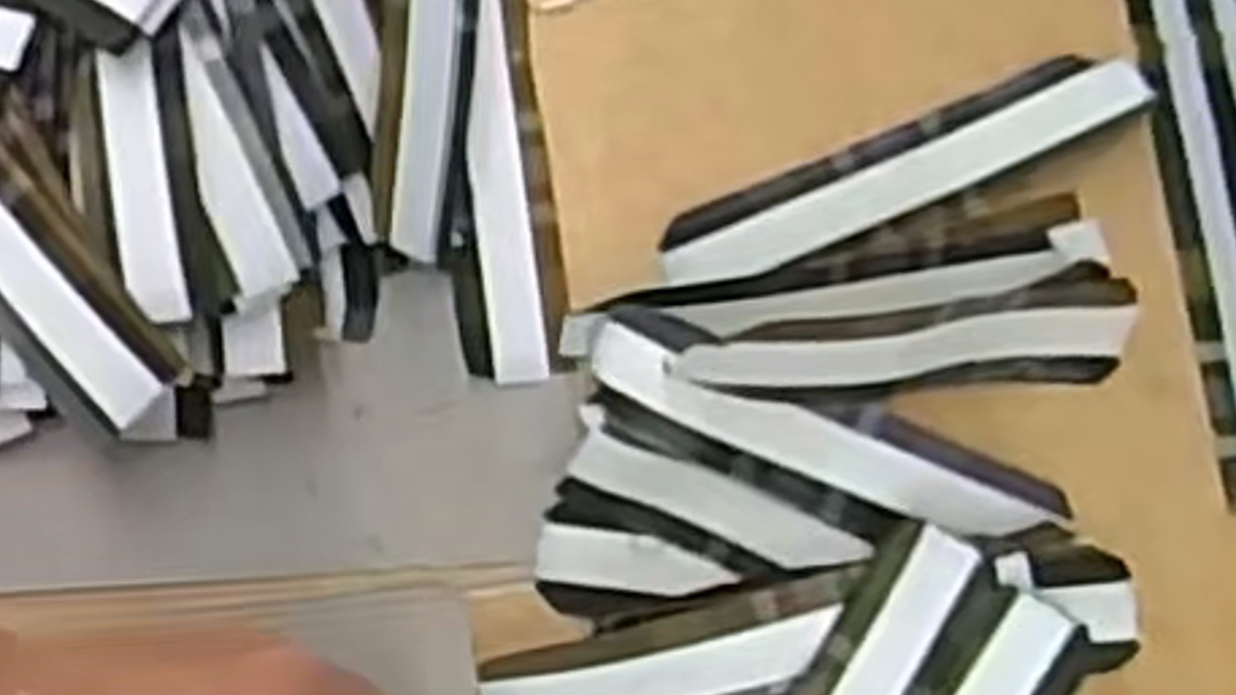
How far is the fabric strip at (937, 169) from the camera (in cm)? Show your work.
Endpoints: (660, 270), (1138, 72)
Real span ≈ 14.1 cm
Span in pixels = √((1138 − 660)² + (270 − 72)²) = 517 px
Focal length ≈ 1710 px
Depth = focal length × real span / span in pixels = 1710 × 14.1 / 517 = 46.6 cm
